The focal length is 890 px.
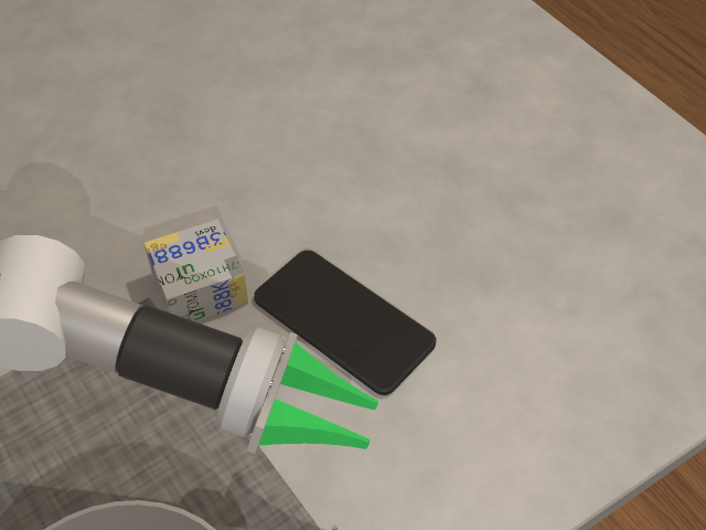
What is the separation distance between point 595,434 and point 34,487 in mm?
437

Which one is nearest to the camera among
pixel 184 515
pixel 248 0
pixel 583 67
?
pixel 184 515

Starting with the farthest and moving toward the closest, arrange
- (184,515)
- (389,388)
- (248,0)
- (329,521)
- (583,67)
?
(248,0)
(583,67)
(389,388)
(329,521)
(184,515)

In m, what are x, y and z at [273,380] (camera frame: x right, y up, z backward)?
(-0.052, -0.075, -0.579)

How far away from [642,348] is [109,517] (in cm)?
45.4

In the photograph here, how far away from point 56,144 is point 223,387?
1.487 ft

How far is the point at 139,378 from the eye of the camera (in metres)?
0.570

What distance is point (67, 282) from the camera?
578 millimetres

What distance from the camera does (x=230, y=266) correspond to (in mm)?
753

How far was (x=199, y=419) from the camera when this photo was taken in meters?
0.712

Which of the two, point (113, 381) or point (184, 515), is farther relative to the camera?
point (113, 381)

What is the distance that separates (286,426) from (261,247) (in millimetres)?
296

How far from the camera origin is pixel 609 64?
0.996 metres

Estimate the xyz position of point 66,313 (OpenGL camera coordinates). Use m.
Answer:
(-0.181, -0.030, -0.562)

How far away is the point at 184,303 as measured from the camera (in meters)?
0.745

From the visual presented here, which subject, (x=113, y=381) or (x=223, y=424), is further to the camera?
(x=113, y=381)

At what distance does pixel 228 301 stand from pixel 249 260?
0.060 metres

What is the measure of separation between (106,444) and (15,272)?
0.193 m

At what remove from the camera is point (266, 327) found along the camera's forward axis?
768 mm

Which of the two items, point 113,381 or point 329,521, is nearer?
point 329,521

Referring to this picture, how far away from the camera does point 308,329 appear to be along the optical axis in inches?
29.82

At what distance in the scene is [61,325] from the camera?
56.2 centimetres

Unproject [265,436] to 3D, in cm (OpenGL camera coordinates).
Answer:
(-5.5, -10.7, -55.6)
